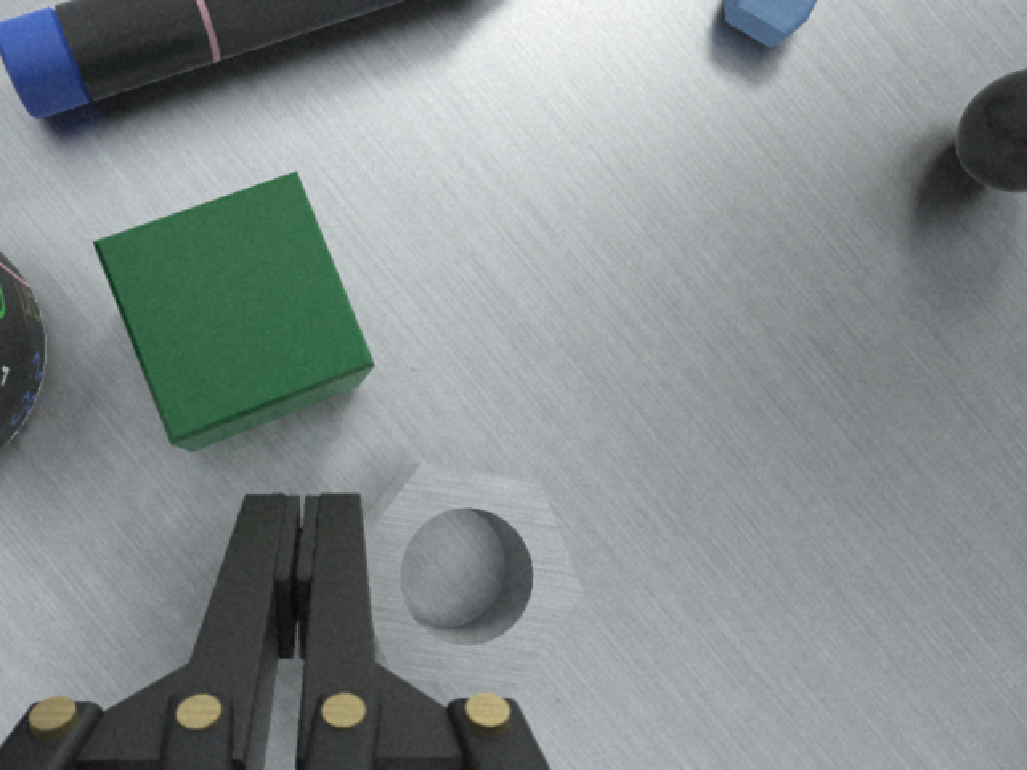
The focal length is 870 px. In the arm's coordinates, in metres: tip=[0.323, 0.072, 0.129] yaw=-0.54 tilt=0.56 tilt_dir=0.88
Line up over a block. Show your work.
Block: pixel (235, 312)
Where the gripper would land: (299, 521)
Offset right in the picture ≈ -0.012 m
Offset up in the picture ≈ 0.036 m
Picture right, in the arm's axes = (cos(yaw), sin(yaw)) = (cos(-0.54), sin(-0.54)) = (0.858, -0.514)
Picture up, in the arm's axes = (-sin(yaw), cos(yaw)) = (0.514, 0.858)
Move = offset right · picture right + offset up · picture up = -0.012 · (0.858, -0.514) + 0.036 · (0.514, 0.858) = (0.008, 0.037) m
Goal = tip + move = (0.323, 0.072) + (0.008, 0.037) = (0.331, 0.109) m
Distance to move = √(0.008² + 0.037²) = 0.038 m
Lined up already (within 0.02 m)? 0.038 ≥ 0.02, so no
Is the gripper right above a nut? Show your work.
Nut: pixel (520, 595)
Where the gripper would land: (299, 521)
Offset right in the picture ≈ 0.041 m
Offset up in the picture ≈ -0.014 m
Picture right, in the arm's axes = (cos(yaw), sin(yaw)) = (cos(-0.54), sin(-0.54)) = (0.858, -0.514)
Picture up, in the arm's axes = (-sin(yaw), cos(yaw)) = (0.514, 0.858)
Move = offset right · picture right + offset up · picture up = 0.041 · (0.858, -0.514) + (-0.014) · (0.514, 0.858) = (0.028, -0.033) m
Goal = tip + move = (0.323, 0.072) + (0.028, -0.033) = (0.351, 0.039) m
Distance to move = √(0.028² + (-0.033)²) = 0.043 m
Lined up (within 0.02 m)? 0.043 ≥ 0.02, so no
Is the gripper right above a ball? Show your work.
Ball: pixel (1016, 132)
Where the gripper would land: (299, 521)
Offset right in the picture ≈ 0.147 m
Offset up in the picture ≈ 0.081 m
Picture right, in the arm's axes = (cos(yaw), sin(yaw)) = (cos(-0.54), sin(-0.54)) = (0.858, -0.514)
Picture up, in the arm's axes = (-sin(yaw), cos(yaw)) = (0.514, 0.858)
Move = offset right · picture right + offset up · picture up = 0.147 · (0.858, -0.514) + 0.081 · (0.514, 0.858) = (0.168, -0.006) m
Goal = tip + move = (0.323, 0.072) + (0.168, -0.006) = (0.491, 0.066) m
Distance to move = √(0.168² + (-0.006)²) = 0.168 m
Lined up (within 0.02 m)? 0.168 ≥ 0.02, so no
